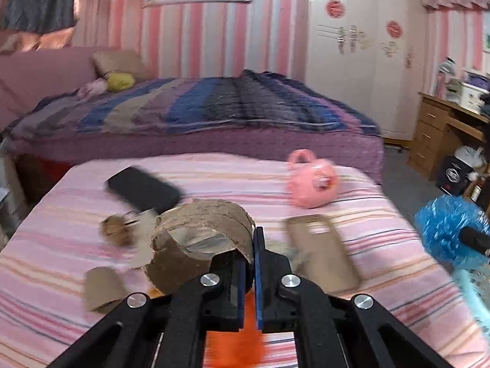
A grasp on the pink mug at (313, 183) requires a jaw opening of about 8 cm.
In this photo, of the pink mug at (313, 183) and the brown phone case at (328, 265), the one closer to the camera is the brown phone case.
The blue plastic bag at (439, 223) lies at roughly 16 cm from the camera.
